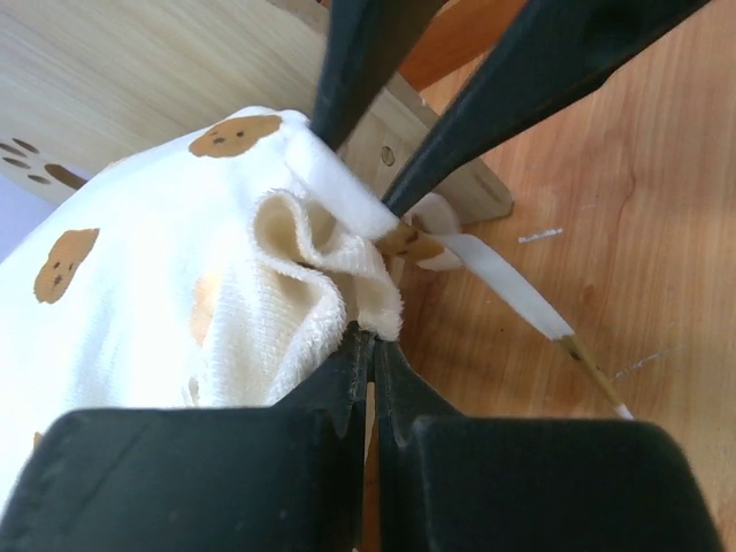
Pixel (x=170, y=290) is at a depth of 6.0 inches.
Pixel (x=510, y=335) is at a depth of 9.6 inches.
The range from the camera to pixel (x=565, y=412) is 8.2 inches.
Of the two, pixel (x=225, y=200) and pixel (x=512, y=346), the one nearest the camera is pixel (x=225, y=200).
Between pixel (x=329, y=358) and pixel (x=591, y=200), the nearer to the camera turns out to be pixel (x=329, y=358).
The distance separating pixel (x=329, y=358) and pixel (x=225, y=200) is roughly 3.2 inches.
